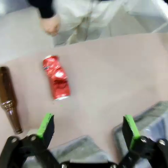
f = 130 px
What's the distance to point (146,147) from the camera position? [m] 0.084 meters.
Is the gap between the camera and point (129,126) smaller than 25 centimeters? Yes.
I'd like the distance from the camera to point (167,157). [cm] 6.7 centimeters.
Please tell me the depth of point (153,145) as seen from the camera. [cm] 8.6 centimeters.
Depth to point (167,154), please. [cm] 7.0 centimeters.
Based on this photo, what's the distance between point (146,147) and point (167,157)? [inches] 0.8 inches.
